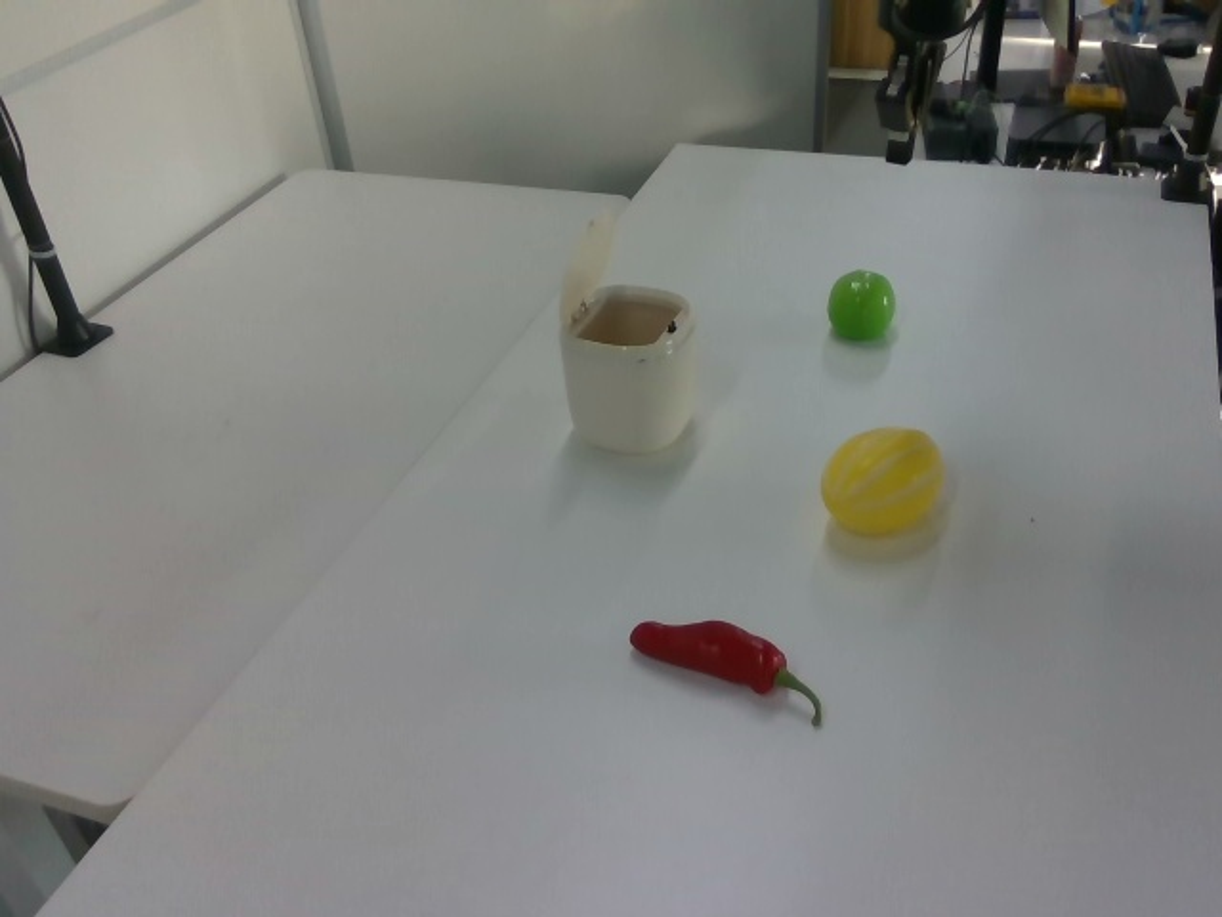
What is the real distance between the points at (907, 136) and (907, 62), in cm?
8.7
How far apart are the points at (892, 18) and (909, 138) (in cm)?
12.2
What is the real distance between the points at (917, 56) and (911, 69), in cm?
1.2
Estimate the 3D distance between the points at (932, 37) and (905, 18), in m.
0.03
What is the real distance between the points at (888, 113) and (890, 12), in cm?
8.4
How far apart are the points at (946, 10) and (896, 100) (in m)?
0.08
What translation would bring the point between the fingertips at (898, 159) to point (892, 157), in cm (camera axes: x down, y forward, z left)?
0.1, -1.2, 0.8
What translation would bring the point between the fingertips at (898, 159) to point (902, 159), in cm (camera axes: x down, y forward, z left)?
0.4, -1.5, 0.0
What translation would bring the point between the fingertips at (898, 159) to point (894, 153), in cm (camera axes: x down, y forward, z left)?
-0.1, -1.5, 0.7
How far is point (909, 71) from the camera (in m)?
1.00
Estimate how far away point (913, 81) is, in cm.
101.2
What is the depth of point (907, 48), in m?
0.99
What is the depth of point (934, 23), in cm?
97.2
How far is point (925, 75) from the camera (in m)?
1.01
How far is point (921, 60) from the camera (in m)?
1.01
